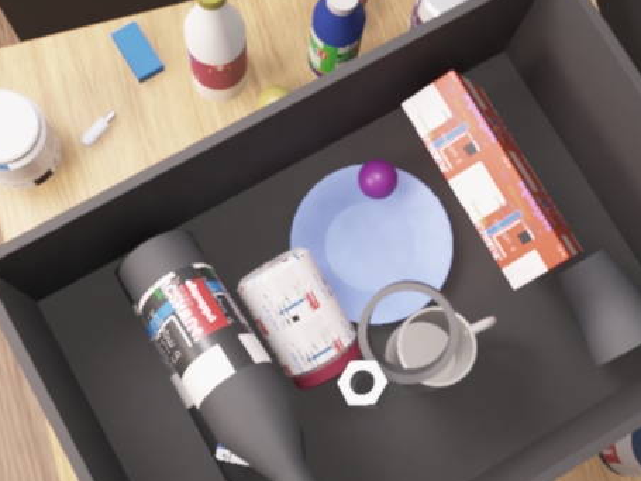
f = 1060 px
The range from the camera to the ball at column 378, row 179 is 1.09 meters.
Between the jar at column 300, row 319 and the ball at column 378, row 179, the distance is 0.17 meters.
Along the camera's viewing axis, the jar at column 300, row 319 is 1.02 meters out.
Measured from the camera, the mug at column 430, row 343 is 1.12 meters away.
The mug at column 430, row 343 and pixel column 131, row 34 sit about 0.46 meters from each other.
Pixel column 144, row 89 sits 1.16 meters from the camera.
